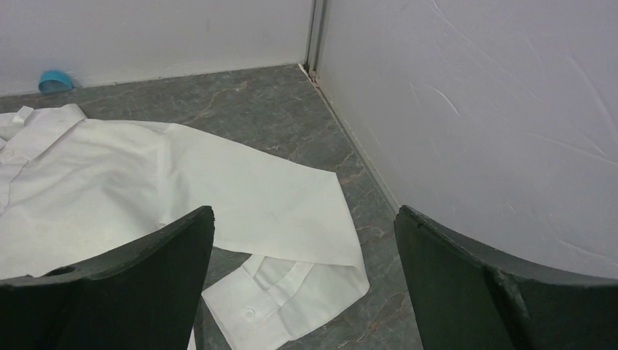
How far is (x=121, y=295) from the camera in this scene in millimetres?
74

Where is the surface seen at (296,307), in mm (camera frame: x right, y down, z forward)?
(-13, 153, 367)

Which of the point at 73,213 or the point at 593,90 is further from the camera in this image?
the point at 73,213

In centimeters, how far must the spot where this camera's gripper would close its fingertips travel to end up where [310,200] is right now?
30.9

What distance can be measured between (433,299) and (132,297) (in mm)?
90

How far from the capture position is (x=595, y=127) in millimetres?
249

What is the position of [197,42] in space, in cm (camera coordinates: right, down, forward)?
(-21.2, -25.8, 60.7)

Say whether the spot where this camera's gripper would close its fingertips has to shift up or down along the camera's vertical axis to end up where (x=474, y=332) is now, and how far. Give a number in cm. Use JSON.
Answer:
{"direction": "down", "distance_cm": 2.3}

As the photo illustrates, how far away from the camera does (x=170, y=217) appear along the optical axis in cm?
42.0

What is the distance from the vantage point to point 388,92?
0.489 metres

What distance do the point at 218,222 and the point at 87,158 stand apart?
229mm

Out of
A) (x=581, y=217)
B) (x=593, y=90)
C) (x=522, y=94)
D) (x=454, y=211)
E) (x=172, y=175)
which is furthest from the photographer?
(x=172, y=175)

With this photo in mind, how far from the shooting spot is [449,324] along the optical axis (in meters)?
0.093

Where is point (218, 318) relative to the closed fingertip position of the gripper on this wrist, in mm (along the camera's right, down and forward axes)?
(-97, 142, 200)

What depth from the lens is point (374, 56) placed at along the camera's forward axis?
50.3cm

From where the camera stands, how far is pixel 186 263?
0.113 m

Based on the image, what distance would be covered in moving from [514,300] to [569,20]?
294 millimetres

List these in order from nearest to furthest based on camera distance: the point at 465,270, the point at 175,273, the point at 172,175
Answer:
the point at 465,270
the point at 175,273
the point at 172,175

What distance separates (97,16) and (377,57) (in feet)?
1.524

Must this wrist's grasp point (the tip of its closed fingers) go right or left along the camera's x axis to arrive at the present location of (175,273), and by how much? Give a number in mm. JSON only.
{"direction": "left", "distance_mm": 42}

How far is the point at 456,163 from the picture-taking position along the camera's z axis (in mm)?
388

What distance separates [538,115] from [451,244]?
0.879ft

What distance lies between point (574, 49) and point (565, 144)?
0.078m

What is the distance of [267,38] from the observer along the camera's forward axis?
655 mm

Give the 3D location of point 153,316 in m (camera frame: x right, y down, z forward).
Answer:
(-0.044, 0.040, 0.089)

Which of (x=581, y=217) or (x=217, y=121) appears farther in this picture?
(x=217, y=121)

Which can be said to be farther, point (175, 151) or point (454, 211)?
point (175, 151)
